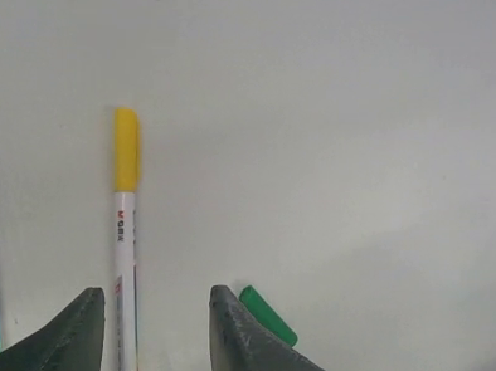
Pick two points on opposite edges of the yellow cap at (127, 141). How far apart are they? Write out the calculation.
Physical span ≈ 4.1 cm
Opposite edges: (127, 108), (127, 191)
Span in the image = 191 - 108 = 83 px
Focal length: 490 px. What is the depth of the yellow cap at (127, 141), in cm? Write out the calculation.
Distance from the camera = focal length · physical span / span in the image = 490 · 4.1 / 83 = 24.2 cm
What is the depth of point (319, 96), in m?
0.300
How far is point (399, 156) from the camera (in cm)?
32.2
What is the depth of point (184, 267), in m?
0.258
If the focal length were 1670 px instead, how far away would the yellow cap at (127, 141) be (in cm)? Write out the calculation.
Distance from the camera = focal length · physical span / span in the image = 1670 · 4.1 / 83 = 82.5 cm
